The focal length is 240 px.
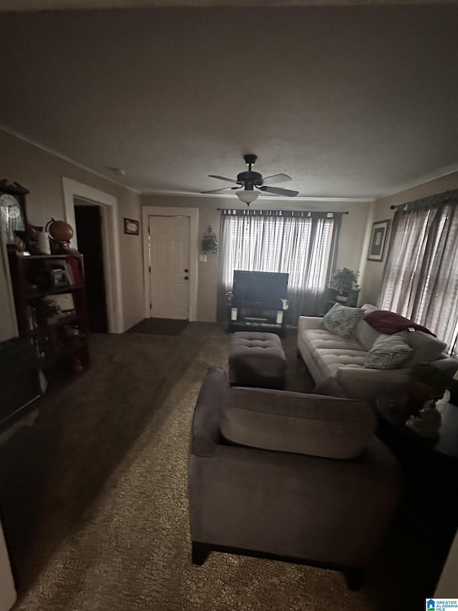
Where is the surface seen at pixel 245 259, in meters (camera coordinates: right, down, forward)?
(0.31, -0.85, 4.50)

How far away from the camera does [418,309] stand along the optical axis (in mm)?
2754

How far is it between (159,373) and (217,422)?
6.26 ft

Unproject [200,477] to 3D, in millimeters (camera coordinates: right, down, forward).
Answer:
(-124, 736, 1039)

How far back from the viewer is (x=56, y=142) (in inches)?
89.0

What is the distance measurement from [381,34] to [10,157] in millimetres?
2705

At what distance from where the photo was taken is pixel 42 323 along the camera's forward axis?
2340 mm

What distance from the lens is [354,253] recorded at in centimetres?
435

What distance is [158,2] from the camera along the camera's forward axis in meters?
0.61

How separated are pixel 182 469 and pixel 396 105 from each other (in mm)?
2691

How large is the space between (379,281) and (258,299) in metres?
1.88

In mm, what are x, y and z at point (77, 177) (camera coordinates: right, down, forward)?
(-1781, -1507, 2854)

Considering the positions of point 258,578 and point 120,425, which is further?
point 120,425

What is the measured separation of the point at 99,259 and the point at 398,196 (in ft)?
14.6

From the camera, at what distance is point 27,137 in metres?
2.16

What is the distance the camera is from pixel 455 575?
0.70 m

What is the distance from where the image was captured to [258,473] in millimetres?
1000

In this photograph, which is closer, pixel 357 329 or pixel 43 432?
pixel 43 432

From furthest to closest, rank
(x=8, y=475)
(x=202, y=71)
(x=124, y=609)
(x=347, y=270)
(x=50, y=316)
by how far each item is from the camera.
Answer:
(x=347, y=270), (x=50, y=316), (x=8, y=475), (x=202, y=71), (x=124, y=609)

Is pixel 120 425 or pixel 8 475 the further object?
pixel 120 425

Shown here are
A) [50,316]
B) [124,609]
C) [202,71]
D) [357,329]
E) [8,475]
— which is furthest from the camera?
[357,329]

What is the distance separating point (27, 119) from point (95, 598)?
2943 mm

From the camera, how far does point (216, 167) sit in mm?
2754
